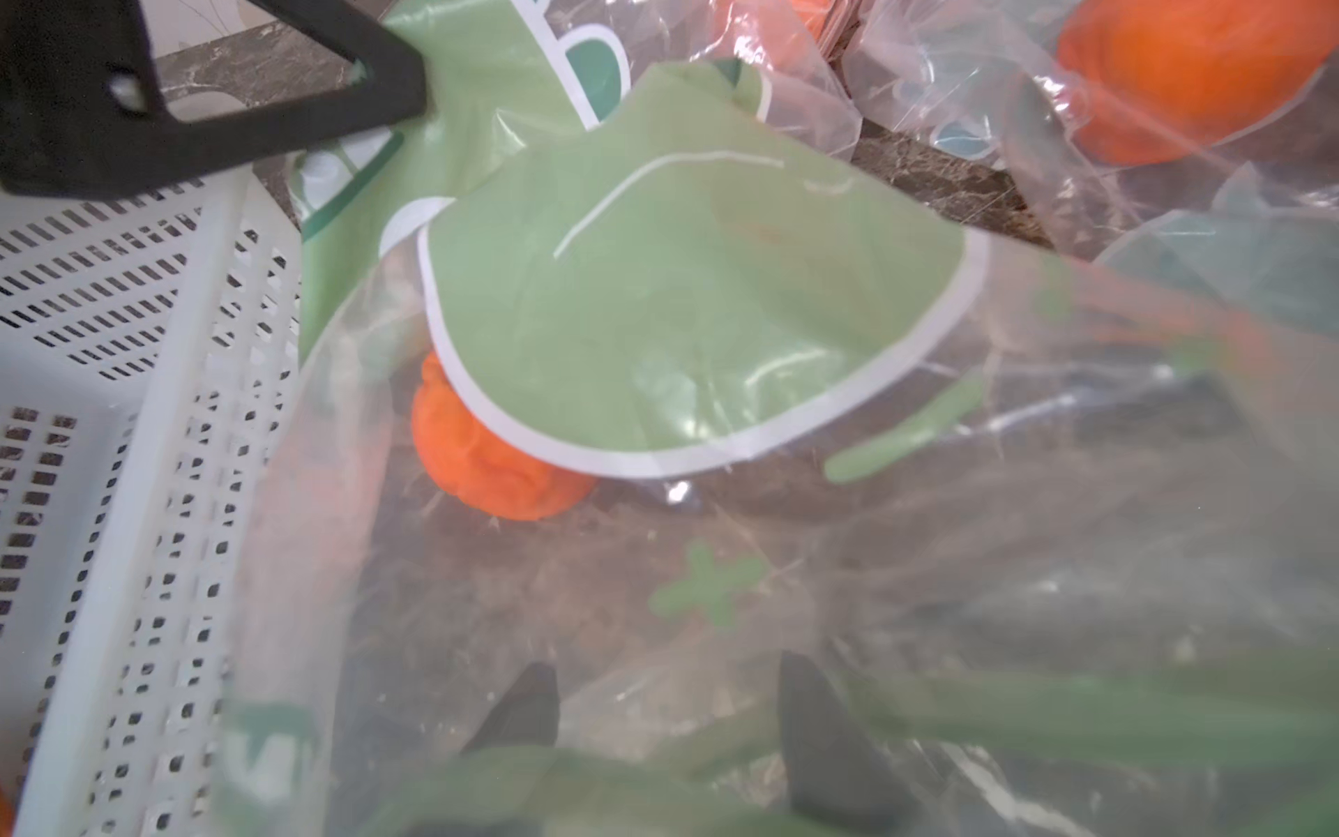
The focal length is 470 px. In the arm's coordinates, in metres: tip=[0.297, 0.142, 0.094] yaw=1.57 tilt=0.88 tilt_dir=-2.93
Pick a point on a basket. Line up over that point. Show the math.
Basket: at (150, 286)
Spot straight below the gripper: (727, 657)
Error right in the picture ≈ -0.268 m
Error up in the picture ≈ 0.152 m
Picture right, in the arm's axes = (cos(yaw), sin(yaw)) = (cos(1.57), sin(1.57)) = (0.001, 1.000)
Picture up, in the arm's axes = (-sin(yaw), cos(yaw)) = (-1.000, 0.001)
Move = error right * picture right + error up * picture up = -0.268 * (0.001, 1.000) + 0.152 * (-1.000, 0.001) = (-0.152, -0.268) m
New position = tip + move = (0.297, 0.142) + (-0.152, -0.268) = (0.145, -0.126) m
Distance to move = sqrt((-0.152)^2 + (-0.268)^2) = 0.308 m
Already lined up (within 0.02 m)? 0.308 >= 0.02, so no
